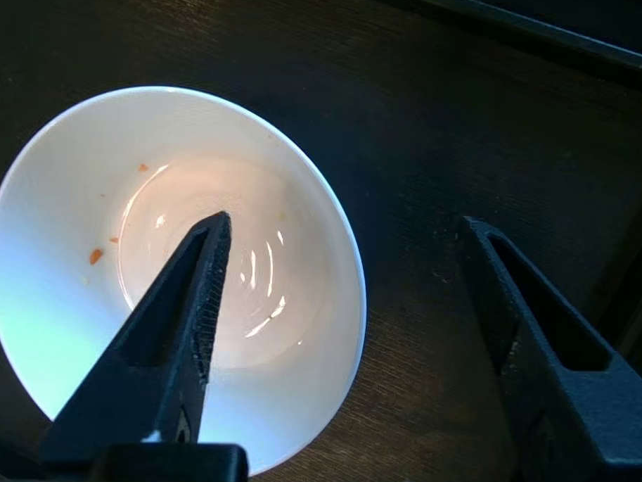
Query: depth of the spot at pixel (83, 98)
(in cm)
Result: 18.6
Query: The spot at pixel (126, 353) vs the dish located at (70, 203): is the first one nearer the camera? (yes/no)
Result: yes
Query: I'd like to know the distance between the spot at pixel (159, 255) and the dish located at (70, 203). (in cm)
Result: 3.9
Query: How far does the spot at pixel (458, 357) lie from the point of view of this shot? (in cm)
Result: 17.4
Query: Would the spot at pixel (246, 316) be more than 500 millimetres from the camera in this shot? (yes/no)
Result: no
